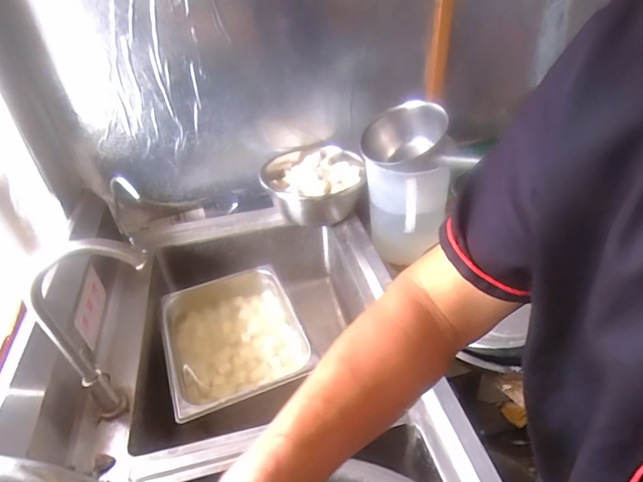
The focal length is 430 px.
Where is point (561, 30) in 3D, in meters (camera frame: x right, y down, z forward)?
(0.621, -0.545, 1.109)

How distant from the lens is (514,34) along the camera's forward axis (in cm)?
107.4

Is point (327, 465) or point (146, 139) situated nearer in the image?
point (327, 465)

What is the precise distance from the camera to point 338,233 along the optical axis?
39.20 inches

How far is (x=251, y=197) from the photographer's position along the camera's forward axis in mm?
1149

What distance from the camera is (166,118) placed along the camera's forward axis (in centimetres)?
97.2

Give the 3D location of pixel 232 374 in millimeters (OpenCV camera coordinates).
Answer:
(-171, 256, 824)

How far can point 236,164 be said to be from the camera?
1.118 m

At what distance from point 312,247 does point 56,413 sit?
64.0 centimetres

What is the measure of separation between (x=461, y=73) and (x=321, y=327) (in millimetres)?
732

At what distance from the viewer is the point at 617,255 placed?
227 mm

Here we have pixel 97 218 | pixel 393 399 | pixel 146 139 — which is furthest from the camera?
pixel 146 139

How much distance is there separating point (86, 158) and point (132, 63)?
0.250 metres

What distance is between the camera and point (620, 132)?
0.207 metres

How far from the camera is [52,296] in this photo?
89.3cm

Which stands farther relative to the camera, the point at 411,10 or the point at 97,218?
the point at 411,10

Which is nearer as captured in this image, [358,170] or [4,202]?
[4,202]

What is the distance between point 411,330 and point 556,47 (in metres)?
1.117

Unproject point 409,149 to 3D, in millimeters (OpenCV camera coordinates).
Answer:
(204, -210, 989)

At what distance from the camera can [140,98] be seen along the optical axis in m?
0.946

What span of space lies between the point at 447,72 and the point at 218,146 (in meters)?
0.605

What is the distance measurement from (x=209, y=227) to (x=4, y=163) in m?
0.413

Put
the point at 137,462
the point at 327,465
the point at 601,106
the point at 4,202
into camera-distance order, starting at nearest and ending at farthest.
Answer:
the point at 601,106, the point at 327,465, the point at 137,462, the point at 4,202
